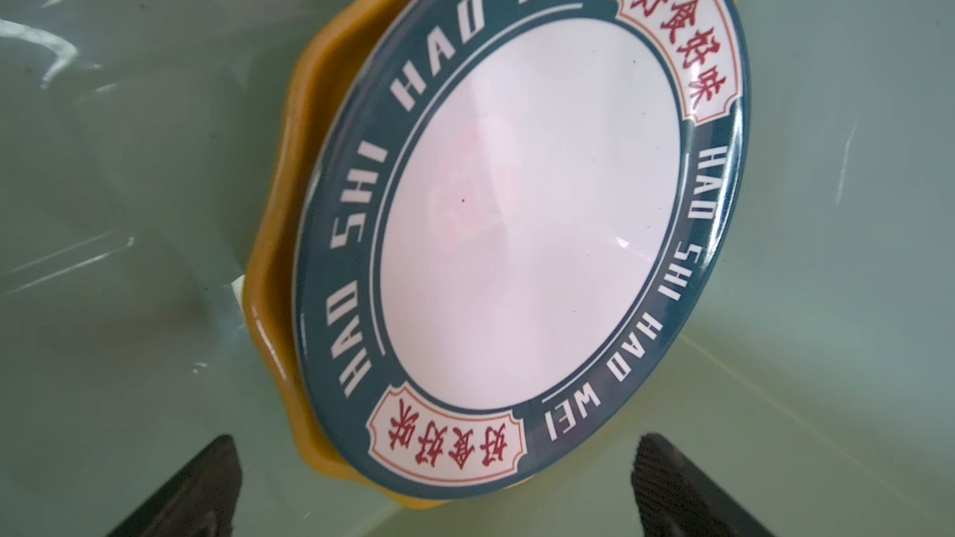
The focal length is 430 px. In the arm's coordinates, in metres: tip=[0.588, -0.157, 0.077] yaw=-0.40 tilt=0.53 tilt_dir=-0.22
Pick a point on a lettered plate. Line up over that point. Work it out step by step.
Lettered plate: pixel (519, 204)
Spot straight below the gripper: (375, 364)
Error right in the picture: about 0.053 m
Error up in the picture: about 0.033 m
Picture right, in the arm's axes = (cos(yaw), sin(yaw)) = (cos(-0.40), sin(-0.40)) = (0.921, -0.389)
Picture up, in the arm's axes = (-sin(yaw), cos(yaw)) = (0.389, 0.921)
Move = error right * picture right + error up * picture up = 0.053 * (0.921, -0.389) + 0.033 * (0.389, 0.921) = (0.062, 0.010) m
Target = tip + move = (0.588, -0.157) + (0.062, 0.010) = (0.650, -0.147) m
Distance to move = sqrt(0.062^2 + 0.010^2) = 0.063 m
Lined up to begin with (within 0.02 m)? 0.063 >= 0.02, so no
